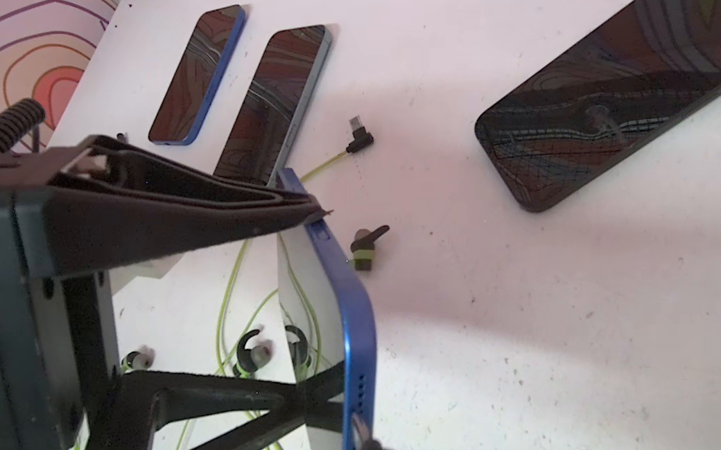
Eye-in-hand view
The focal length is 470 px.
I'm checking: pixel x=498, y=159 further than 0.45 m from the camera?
Nope
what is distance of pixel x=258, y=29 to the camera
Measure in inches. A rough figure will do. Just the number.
18
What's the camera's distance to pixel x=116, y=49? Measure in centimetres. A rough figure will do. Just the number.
63
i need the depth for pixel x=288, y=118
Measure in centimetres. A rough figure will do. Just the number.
37
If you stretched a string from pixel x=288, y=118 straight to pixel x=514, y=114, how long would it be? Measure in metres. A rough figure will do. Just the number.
0.18
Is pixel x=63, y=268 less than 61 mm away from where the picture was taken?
Nope
